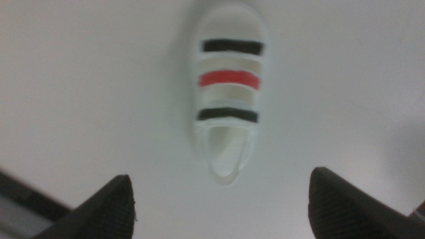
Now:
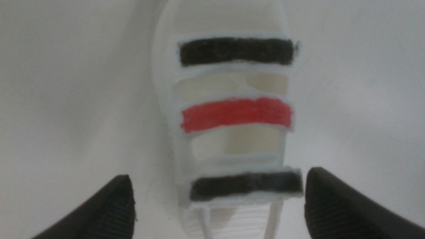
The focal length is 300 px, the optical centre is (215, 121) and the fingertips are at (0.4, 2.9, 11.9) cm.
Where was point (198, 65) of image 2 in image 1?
[211, 52]
